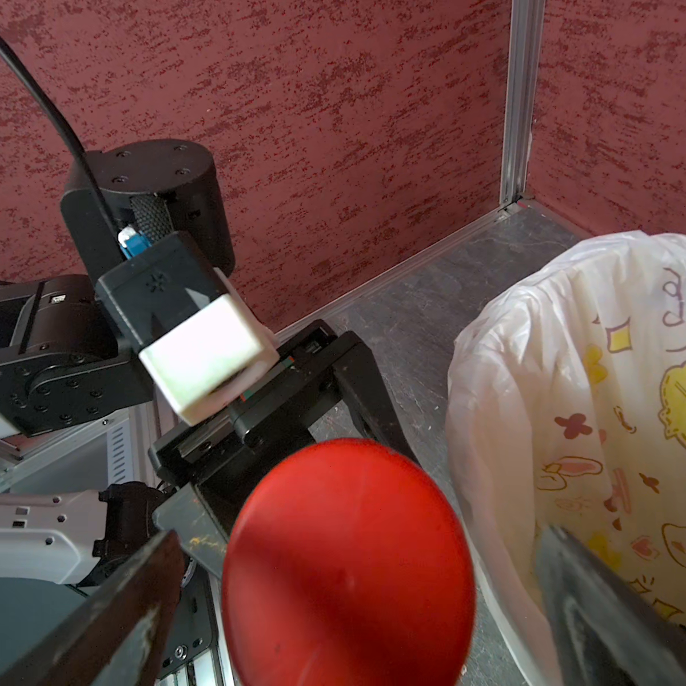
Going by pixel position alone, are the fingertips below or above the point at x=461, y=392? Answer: Below
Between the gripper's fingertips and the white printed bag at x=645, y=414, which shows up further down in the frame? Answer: The gripper's fingertips
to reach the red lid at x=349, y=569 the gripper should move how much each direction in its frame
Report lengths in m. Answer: 0.002 left; 0.001 down; 0.003 back
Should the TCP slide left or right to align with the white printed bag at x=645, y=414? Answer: right
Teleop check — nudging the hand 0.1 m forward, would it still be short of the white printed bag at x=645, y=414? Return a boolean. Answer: True
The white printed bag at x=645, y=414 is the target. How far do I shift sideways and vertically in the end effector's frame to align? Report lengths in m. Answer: 0.198 right; 0.076 down
